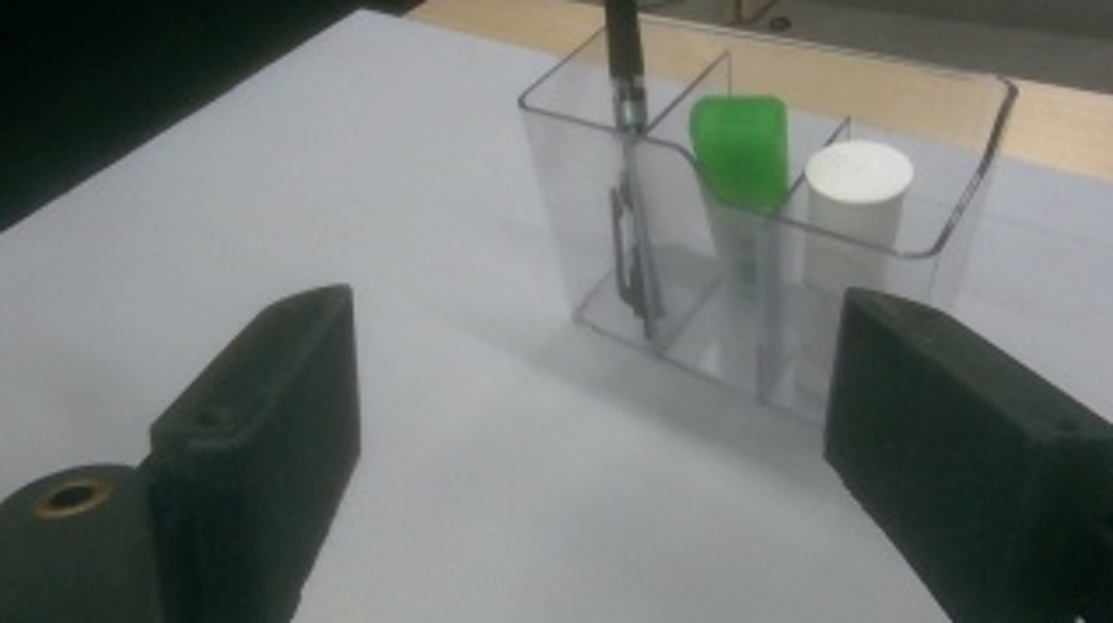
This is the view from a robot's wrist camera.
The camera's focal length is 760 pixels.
Estimate the camera's range to the green-capped marker.
Answer: 0.192 metres.
How wide is the green-capped marker, for grasping purposes?
Answer: 0.023 metres.
